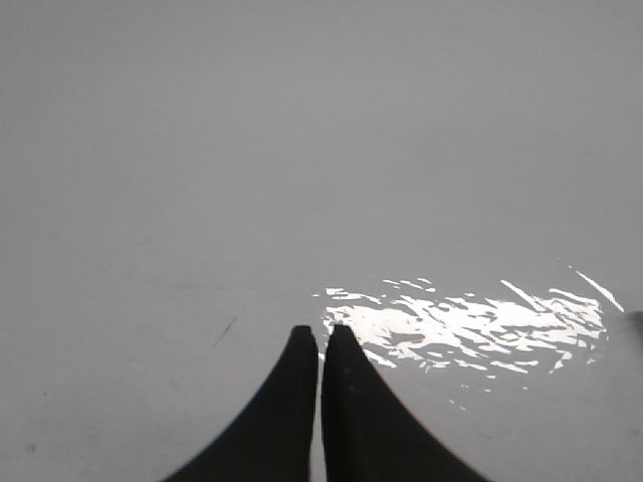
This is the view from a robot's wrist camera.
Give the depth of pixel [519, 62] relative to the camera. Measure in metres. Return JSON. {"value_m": 0.38}
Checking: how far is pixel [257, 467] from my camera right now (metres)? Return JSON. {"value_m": 0.06}
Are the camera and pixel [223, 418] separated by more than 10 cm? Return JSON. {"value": true}
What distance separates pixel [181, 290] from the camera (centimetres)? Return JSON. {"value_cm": 24}
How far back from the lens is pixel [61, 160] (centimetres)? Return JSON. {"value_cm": 30}
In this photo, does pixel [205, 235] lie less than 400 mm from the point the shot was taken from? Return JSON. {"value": true}
